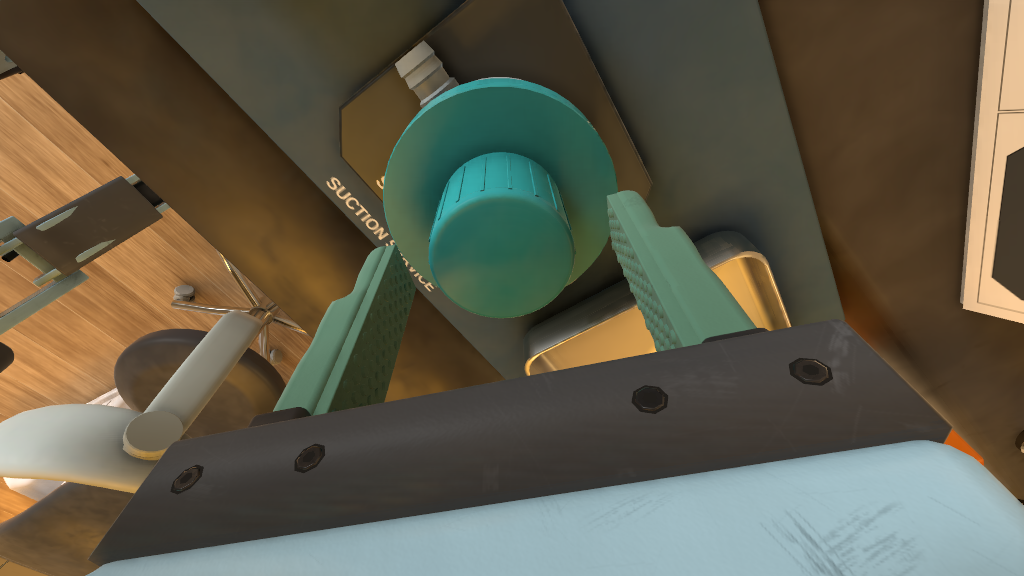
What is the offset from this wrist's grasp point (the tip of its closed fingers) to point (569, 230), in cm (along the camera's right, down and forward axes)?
(2.0, -0.3, -1.7)

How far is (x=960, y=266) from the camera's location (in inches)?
10.90

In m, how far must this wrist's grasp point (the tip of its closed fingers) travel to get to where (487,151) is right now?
0.04

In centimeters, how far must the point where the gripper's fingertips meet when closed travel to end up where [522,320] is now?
13.6

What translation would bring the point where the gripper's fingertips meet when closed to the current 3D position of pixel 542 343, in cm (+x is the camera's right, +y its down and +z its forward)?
(2.1, 4.9, 11.0)

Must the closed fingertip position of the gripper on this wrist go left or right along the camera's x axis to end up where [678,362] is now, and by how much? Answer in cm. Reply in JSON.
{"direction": "right", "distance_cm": 2.7}

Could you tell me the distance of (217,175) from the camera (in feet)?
0.76

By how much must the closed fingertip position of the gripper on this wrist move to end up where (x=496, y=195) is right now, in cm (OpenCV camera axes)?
(-0.2, -1.2, -2.5)

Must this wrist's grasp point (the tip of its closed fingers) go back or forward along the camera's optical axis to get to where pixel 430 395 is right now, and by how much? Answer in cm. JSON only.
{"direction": "back", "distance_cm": 8.3}

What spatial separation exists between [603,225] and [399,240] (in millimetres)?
84

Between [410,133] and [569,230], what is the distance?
0.07 meters

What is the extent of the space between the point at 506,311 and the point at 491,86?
77 millimetres

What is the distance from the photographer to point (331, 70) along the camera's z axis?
0.20 meters

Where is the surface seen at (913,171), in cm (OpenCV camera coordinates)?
(22.4, -6.5, 24.0)

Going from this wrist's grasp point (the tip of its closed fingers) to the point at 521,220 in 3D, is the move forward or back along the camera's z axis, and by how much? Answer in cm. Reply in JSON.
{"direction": "back", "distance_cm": 2.1}

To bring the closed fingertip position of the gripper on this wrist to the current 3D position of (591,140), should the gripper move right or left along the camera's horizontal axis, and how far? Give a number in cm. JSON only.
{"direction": "right", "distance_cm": 3.1}

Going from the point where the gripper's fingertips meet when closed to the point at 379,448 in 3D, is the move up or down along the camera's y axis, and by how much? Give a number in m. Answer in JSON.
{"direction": "down", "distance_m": 0.039}

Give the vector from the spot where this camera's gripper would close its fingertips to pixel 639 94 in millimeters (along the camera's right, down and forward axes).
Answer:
(63, -77, 54)

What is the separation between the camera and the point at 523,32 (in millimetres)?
178

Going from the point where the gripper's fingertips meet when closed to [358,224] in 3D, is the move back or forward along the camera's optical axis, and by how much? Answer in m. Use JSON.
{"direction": "forward", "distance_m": 0.088}
